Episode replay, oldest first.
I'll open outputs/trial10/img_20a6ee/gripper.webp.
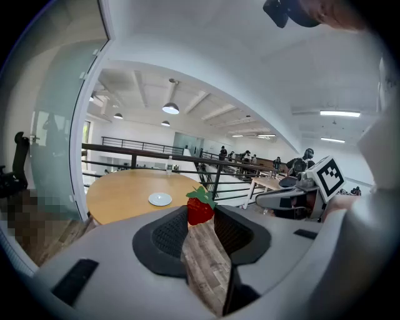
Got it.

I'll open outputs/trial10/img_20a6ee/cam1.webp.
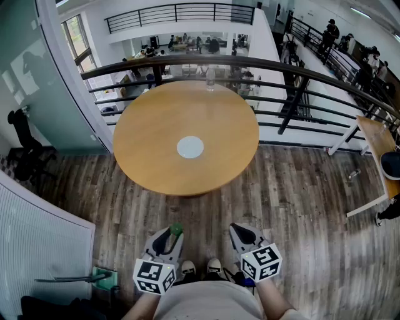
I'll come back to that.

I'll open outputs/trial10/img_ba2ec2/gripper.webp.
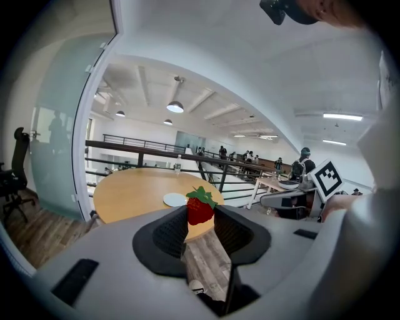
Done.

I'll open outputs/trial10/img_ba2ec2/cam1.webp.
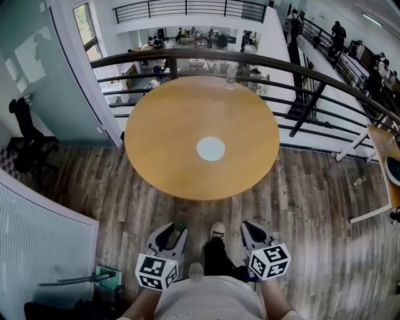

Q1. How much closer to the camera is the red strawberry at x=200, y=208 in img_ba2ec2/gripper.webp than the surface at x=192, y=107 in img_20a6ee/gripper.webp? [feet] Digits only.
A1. 17.0

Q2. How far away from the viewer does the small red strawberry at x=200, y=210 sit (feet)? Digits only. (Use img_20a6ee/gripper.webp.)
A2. 0.3

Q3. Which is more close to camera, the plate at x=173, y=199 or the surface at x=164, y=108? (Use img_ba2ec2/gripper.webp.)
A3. plate at x=173, y=199

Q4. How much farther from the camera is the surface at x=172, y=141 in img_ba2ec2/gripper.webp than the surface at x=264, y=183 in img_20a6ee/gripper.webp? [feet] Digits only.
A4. 16.4

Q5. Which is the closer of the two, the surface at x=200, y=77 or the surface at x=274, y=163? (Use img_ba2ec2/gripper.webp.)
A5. surface at x=200, y=77

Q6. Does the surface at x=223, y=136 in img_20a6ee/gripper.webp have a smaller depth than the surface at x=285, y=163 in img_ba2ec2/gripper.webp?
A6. no

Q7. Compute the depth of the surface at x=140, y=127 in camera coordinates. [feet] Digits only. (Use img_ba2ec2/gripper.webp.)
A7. 17.8

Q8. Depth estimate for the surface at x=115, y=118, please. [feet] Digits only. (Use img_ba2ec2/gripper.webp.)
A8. 15.0

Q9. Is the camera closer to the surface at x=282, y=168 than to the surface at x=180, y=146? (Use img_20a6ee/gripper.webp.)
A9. yes

